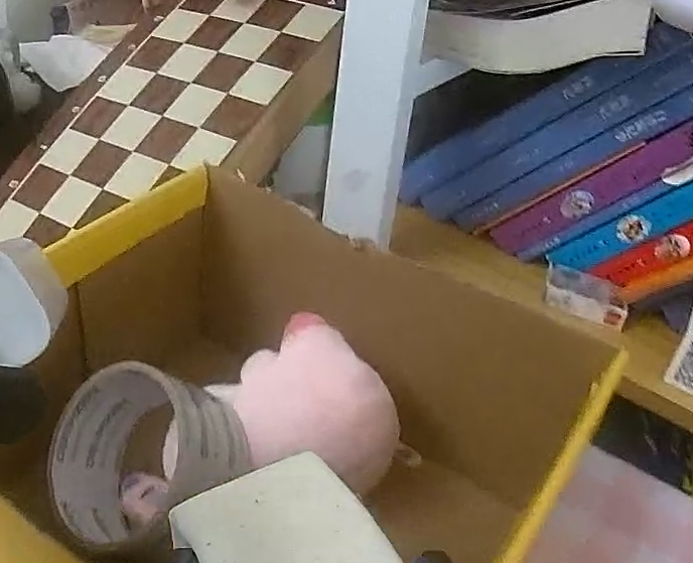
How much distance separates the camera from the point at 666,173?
423 millimetres

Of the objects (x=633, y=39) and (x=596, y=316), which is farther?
(x=596, y=316)

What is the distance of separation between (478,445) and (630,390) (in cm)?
11.4

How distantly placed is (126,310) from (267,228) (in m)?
0.086

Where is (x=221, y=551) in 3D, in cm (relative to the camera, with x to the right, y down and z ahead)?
(-2.4, 5.2, 13.7)

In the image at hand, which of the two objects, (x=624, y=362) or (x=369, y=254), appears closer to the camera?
(x=624, y=362)

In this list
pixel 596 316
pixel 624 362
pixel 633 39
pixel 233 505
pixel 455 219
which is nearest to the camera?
pixel 233 505

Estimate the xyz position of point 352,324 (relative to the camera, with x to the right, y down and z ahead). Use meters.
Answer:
(0.003, 0.022, 0.387)

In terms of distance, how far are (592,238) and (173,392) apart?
0.297m

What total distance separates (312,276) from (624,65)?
0.746 ft

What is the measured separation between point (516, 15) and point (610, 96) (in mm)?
82

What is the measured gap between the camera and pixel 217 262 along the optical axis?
423mm

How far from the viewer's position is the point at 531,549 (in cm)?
36.2

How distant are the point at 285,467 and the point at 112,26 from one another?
0.626m

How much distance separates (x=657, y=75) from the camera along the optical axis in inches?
16.17

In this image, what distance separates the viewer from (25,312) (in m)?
0.150

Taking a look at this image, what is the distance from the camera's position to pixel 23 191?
1.491 ft

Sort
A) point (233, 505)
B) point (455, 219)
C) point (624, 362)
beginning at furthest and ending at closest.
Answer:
point (455, 219), point (624, 362), point (233, 505)

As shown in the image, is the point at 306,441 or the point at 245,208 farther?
the point at 245,208

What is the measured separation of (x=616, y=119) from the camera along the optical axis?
0.434 meters

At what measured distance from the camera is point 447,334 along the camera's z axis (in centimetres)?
35.8

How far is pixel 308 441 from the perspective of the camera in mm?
323

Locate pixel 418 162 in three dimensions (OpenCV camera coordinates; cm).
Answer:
(5.0, -8.4, 52.2)
